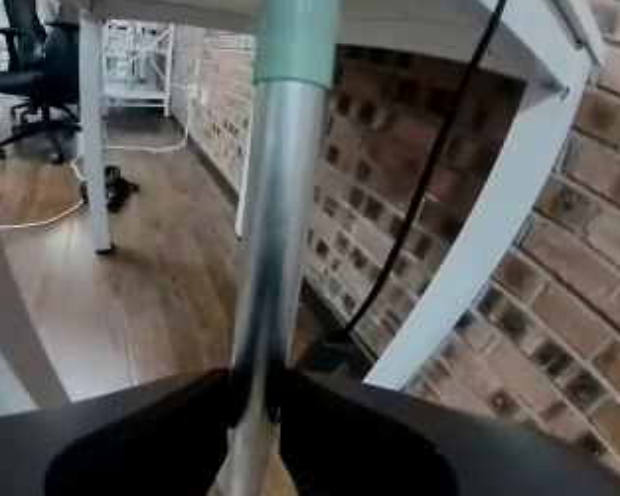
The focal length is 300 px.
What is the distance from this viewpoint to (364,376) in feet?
2.285

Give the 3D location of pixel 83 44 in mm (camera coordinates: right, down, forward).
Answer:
(-518, -484, 477)

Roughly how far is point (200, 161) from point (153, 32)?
1683 mm

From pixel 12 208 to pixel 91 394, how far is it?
91.4 centimetres

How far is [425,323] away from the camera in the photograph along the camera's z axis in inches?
17.40

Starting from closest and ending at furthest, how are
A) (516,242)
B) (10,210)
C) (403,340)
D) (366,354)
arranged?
(516,242)
(403,340)
(366,354)
(10,210)

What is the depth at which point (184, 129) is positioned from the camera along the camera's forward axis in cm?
187.6

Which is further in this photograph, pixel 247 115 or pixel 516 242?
pixel 247 115

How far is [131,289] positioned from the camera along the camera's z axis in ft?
2.410

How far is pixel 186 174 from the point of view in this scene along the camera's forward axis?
1429 millimetres

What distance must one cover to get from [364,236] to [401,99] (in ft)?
0.965

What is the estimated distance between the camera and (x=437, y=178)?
50.3 centimetres

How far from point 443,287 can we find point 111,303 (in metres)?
0.761

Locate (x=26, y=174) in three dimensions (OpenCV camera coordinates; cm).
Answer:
(-136.2, -34.0, 101.2)

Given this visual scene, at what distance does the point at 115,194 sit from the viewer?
3.299 feet

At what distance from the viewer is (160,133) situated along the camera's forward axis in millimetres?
1932

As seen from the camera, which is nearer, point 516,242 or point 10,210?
point 516,242

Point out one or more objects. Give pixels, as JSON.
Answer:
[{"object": "broom", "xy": [281, 125]}]
